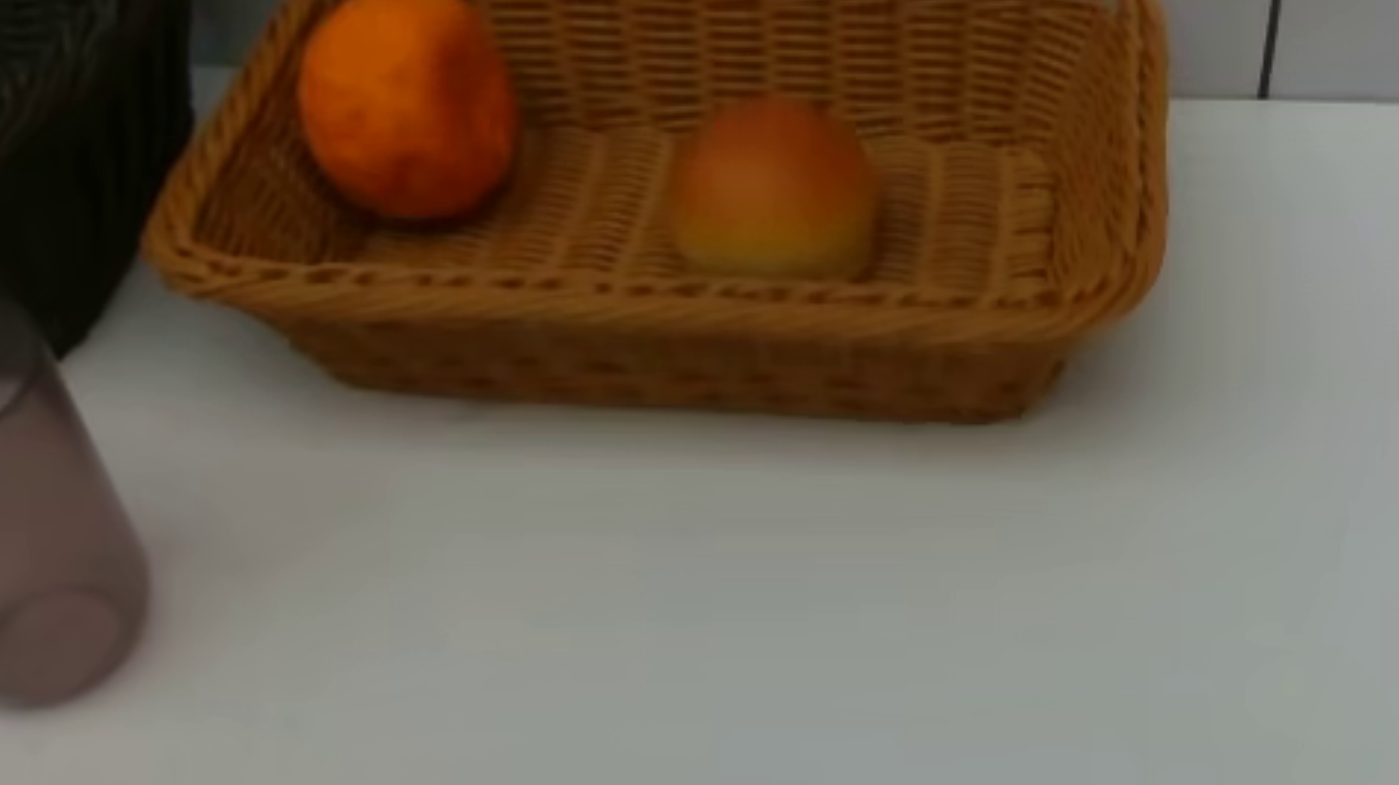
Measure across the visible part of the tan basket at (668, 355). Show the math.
True span ≈ 29.5 cm
Opposite edges: (178, 165), (1166, 196)
Span in pixels = √((1166 - 178)² + (196 - 165)²) = 988 px
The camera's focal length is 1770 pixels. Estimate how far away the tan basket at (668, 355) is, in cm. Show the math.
Depth = focal length · true span / span in pixels = 1770 · 29.5 / 988 = 52.8 cm
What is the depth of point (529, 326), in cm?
49.3
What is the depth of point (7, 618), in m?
0.454
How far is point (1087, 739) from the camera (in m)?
0.461
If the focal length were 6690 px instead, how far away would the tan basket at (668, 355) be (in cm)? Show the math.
Depth = focal length · true span / span in pixels = 6690 · 29.5 / 988 = 199.8 cm
